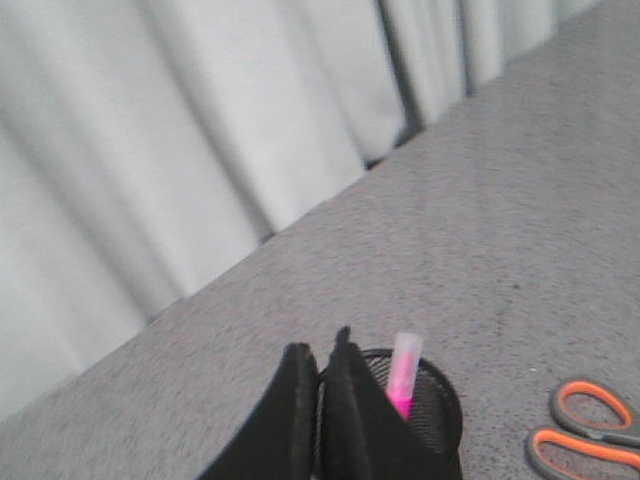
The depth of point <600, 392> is 414 millimetres.
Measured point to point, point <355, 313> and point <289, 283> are 77 millimetres apart.
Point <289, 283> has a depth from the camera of 576 millimetres.
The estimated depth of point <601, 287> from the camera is 492 millimetres.
